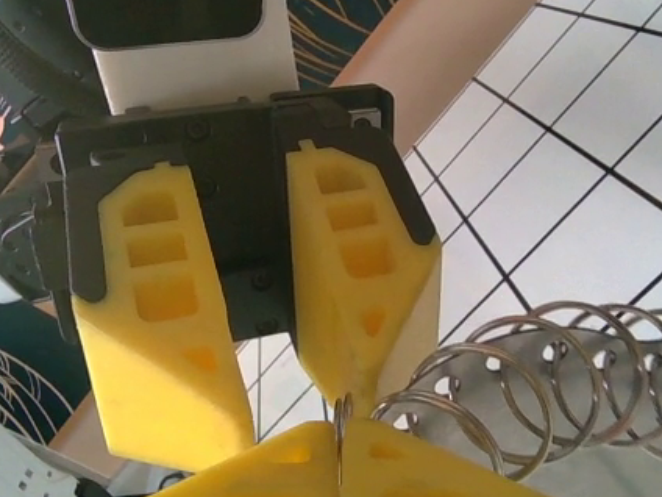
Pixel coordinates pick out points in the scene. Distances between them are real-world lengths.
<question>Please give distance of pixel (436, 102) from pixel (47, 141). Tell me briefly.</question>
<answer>About 57.8 cm, straight-line.</answer>
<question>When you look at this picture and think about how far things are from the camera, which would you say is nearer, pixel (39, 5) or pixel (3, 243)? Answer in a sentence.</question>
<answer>It looks like pixel (39, 5) is nearer.</answer>
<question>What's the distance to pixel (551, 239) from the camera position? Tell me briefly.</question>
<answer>Around 42.4 cm.</answer>
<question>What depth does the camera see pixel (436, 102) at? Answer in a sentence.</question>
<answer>I'd estimate 74.3 cm.</answer>
